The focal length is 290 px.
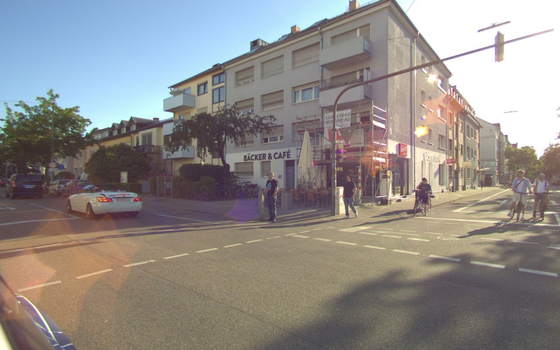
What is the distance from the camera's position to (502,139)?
3057 inches

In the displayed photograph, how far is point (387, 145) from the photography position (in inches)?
712

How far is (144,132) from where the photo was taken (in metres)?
38.9

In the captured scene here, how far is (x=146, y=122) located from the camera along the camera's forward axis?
4488cm

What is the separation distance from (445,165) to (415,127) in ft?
33.5

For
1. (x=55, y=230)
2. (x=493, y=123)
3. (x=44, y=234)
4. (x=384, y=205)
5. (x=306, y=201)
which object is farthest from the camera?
(x=493, y=123)

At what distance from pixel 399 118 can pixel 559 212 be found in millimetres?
9587

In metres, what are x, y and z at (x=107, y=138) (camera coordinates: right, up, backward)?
(-28.45, 5.80, -47.86)

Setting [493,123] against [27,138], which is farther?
[493,123]

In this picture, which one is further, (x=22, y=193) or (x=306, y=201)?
(x=22, y=193)

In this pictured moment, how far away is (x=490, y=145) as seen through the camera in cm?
7251

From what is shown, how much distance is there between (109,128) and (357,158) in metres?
49.1

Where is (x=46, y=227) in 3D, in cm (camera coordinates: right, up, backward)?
(-690, -150, -857)

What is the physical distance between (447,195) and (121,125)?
4646 cm

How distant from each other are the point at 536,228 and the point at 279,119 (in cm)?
1792

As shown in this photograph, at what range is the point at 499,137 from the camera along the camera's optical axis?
7803cm

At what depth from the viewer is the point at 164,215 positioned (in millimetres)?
12069

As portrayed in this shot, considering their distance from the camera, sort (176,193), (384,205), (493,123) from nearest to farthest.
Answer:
(384,205)
(176,193)
(493,123)

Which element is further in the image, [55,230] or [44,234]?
[55,230]

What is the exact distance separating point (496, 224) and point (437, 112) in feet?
66.7

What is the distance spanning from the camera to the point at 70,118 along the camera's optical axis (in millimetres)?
30554

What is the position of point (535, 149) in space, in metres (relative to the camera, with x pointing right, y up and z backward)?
(60.80, 5.91, -70.79)

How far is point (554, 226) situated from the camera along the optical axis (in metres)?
9.45
